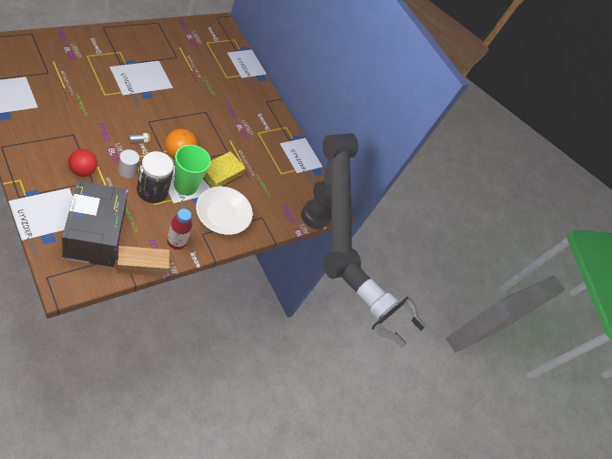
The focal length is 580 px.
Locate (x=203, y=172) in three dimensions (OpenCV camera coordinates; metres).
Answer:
(-0.247, -0.137, 1.393)

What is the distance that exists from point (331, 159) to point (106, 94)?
26.05 inches

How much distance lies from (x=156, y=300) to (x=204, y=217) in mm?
690

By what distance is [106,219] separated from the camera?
1.252 m

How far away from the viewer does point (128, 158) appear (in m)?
1.404

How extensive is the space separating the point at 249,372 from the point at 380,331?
0.871m

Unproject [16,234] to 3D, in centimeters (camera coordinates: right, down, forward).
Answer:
(-100.0, 1.7, 196.8)

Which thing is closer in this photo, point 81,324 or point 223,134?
point 223,134

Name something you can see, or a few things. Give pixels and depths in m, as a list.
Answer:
- cylinder [128, 163]: 1.395 m
- bottle [179, 229]: 1.311 m
- plate [224, 210]: 1.479 m
- sponge [224, 170]: 1.506 m

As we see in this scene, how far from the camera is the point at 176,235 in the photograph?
1329 millimetres

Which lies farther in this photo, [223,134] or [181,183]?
[223,134]

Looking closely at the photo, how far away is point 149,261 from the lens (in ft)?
4.246

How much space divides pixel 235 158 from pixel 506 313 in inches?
43.87

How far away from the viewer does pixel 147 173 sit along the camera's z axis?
133.5 centimetres

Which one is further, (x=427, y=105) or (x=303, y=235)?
(x=303, y=235)

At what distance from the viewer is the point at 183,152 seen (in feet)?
4.656

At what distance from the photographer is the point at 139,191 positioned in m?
1.400

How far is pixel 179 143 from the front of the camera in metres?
1.461
